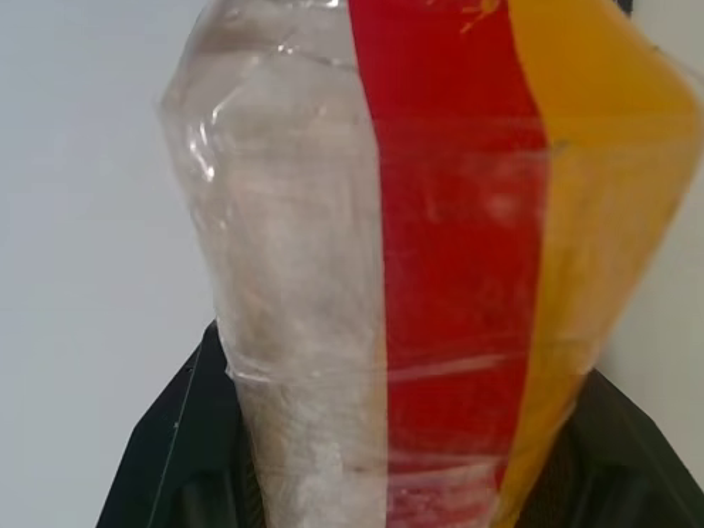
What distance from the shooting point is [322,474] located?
0.218ft

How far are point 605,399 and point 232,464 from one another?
0.149ft

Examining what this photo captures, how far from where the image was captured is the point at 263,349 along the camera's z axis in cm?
6.3

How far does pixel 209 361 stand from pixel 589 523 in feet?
0.162

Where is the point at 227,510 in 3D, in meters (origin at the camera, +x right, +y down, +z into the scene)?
(-0.014, 0.028, 0.063)

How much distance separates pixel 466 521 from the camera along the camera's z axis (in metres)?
0.068

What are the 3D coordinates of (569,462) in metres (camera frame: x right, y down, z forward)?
(0.025, 0.023, 0.065)

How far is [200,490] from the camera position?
6.0 centimetres

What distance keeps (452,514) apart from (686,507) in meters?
0.026

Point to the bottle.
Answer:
(439, 246)

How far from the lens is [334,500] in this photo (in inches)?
2.67

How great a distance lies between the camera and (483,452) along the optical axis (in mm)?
63

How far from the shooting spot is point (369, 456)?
2.48 inches

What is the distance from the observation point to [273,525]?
7.4 cm
